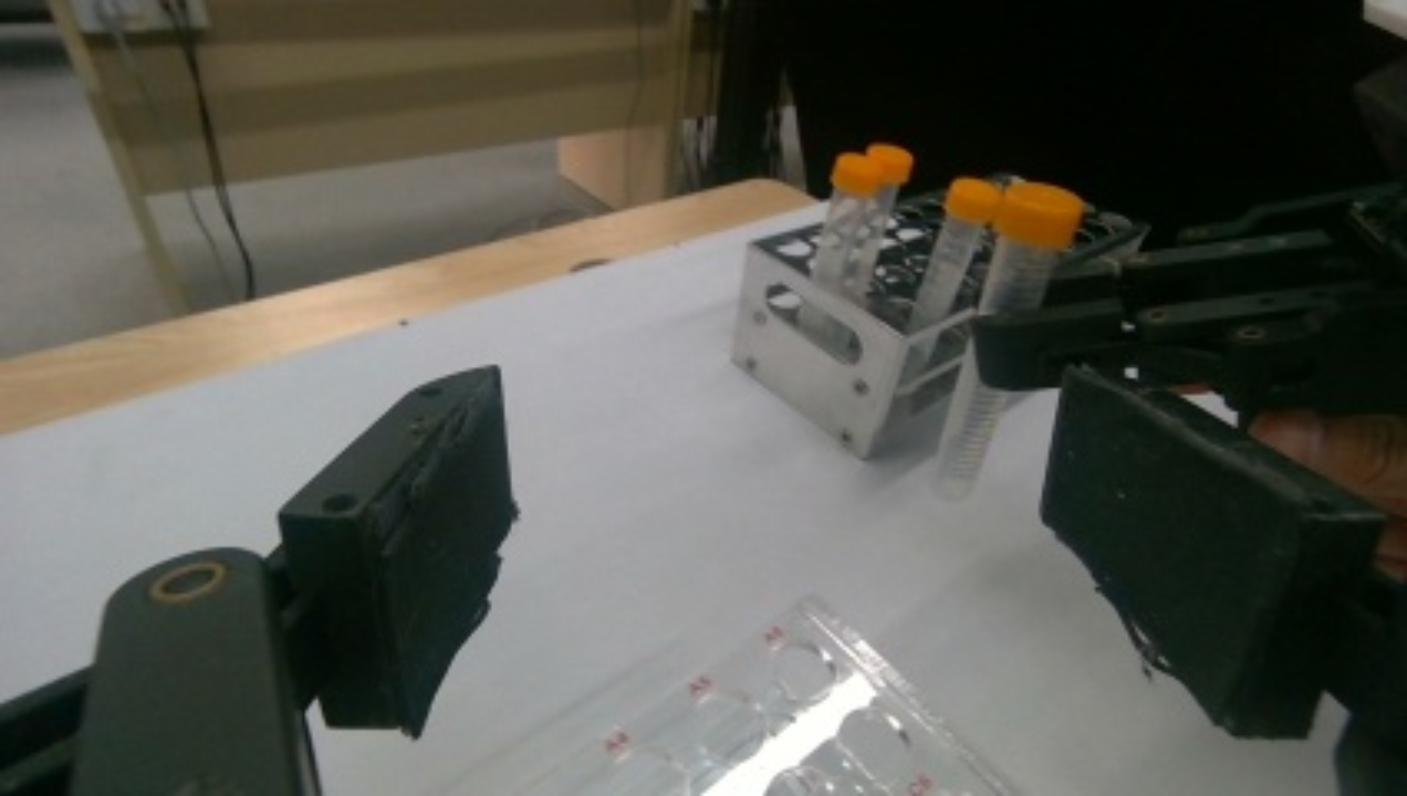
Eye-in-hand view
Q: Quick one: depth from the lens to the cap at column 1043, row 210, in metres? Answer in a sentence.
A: In camera coordinates, the cap at column 1043, row 210 has a depth of 0.194 metres.
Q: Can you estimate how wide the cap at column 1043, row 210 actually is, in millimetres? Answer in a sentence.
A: The physical width of the cap at column 1043, row 210 comes out to 20 millimetres.
